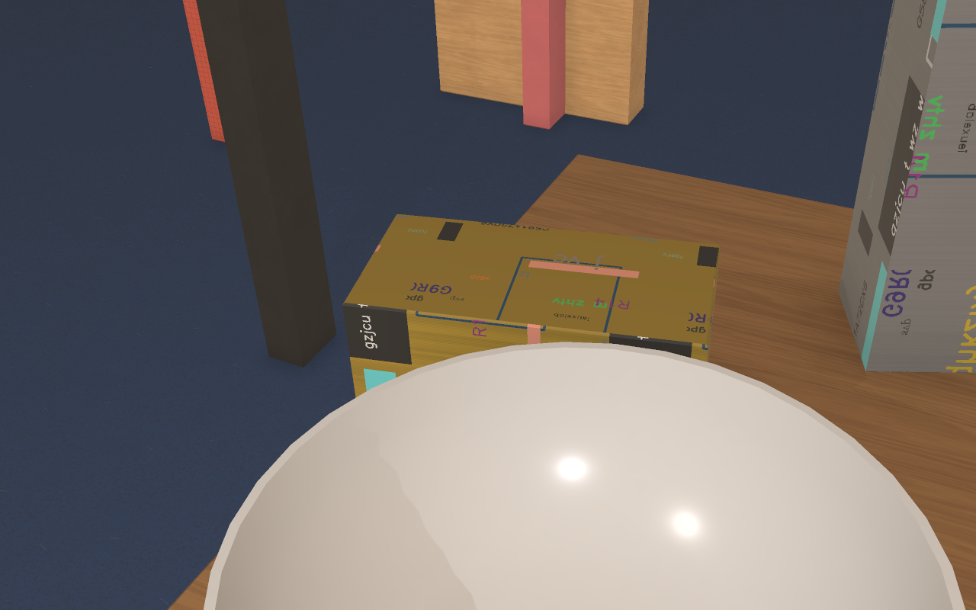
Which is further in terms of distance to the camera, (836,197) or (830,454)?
(836,197)

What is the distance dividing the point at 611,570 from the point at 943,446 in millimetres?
151

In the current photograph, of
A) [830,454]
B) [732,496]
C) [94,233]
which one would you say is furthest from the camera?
[94,233]

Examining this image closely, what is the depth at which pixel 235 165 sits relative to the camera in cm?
157.7

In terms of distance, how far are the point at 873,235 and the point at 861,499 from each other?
0.534ft

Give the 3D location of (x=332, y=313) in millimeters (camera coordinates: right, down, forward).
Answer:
(-264, 14, 1812)

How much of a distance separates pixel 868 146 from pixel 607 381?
0.577 feet

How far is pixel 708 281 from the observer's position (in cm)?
38.7

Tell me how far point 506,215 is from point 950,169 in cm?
176.2

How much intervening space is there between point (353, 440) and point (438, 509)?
0.137ft

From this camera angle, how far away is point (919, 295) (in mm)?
428

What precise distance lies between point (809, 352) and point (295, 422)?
50.78 inches

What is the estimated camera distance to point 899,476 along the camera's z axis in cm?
40.3

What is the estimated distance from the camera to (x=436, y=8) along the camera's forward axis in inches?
98.85

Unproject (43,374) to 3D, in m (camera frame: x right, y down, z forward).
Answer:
(-0.747, 0.116, 1.789)

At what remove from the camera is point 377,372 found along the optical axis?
1.314 ft

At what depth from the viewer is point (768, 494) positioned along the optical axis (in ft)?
1.12

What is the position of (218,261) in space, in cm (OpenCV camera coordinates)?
(-51.9, -8.3, 204.8)

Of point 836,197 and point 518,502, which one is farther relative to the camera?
point 836,197

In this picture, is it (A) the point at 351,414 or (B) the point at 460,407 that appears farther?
(B) the point at 460,407

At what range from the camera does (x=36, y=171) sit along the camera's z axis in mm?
2380

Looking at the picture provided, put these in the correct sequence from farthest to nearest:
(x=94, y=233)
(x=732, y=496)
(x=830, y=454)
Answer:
(x=94, y=233), (x=732, y=496), (x=830, y=454)

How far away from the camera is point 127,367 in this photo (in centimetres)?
179.5
